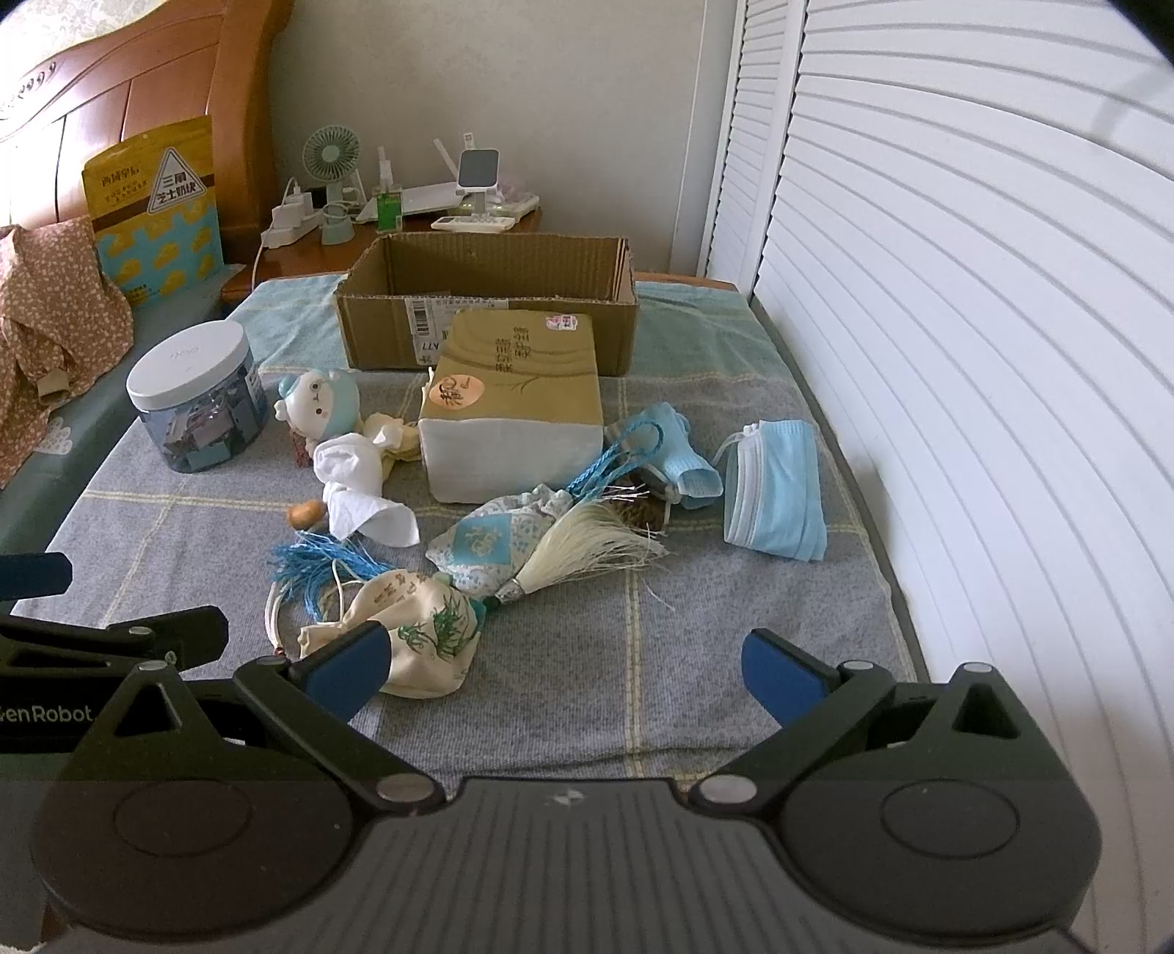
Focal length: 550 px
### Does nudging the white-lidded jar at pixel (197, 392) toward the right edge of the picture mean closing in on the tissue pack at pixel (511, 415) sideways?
yes

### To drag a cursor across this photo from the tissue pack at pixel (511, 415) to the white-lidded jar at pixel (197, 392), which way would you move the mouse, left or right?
left

